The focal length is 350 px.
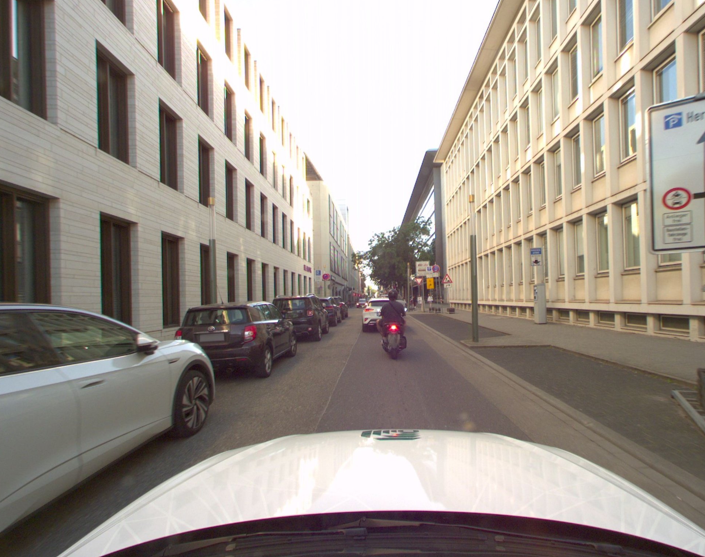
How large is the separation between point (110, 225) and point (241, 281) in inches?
327

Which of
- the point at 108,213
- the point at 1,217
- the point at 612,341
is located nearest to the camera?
the point at 1,217

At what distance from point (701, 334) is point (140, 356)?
10.7 metres

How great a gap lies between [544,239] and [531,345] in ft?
26.0

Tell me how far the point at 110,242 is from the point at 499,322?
14.7 metres

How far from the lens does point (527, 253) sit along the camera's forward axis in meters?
16.4

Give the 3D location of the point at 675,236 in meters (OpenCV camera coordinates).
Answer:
(3.54, -0.46, 3.59)

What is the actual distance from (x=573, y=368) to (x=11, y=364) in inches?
307

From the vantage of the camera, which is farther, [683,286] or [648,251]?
[683,286]

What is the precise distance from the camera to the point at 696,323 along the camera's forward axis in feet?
24.4

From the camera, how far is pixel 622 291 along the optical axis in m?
9.98

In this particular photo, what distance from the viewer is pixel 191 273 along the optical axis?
13.2m

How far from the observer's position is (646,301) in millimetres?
8744

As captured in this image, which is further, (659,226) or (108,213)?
(108,213)

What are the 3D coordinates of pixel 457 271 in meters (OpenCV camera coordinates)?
(9.48, -0.61, 30.83)

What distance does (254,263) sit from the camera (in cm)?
2008

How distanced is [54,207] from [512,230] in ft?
57.9

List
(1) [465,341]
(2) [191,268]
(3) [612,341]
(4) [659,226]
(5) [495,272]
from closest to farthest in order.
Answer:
(4) [659,226] → (3) [612,341] → (1) [465,341] → (2) [191,268] → (5) [495,272]

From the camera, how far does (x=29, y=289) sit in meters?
8.00

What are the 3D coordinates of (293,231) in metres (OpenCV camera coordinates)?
(-4.66, -3.75, 29.84)

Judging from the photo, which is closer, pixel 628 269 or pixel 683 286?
pixel 683 286

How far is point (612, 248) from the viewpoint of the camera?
389cm

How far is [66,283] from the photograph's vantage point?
8.15 m
